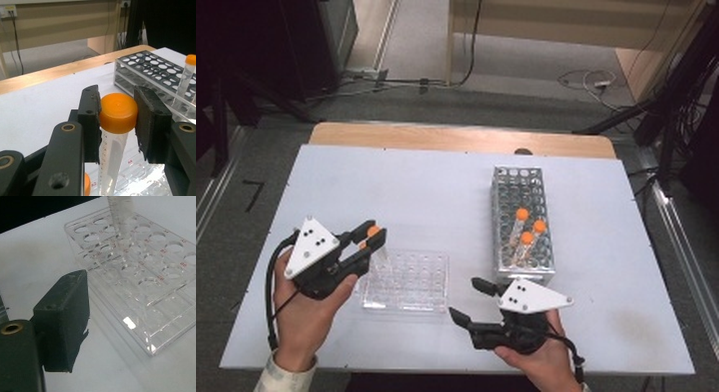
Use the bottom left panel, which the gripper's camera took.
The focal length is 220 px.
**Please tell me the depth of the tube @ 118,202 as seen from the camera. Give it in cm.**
Approximately 22.5 centimetres.

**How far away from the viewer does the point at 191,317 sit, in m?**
About 0.208 metres from the camera.

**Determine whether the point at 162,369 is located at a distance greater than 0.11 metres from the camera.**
Yes.

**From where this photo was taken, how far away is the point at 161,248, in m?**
Around 0.187 metres.

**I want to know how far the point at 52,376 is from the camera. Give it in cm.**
Close to 20.6 centimetres.

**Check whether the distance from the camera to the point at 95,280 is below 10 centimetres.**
No.

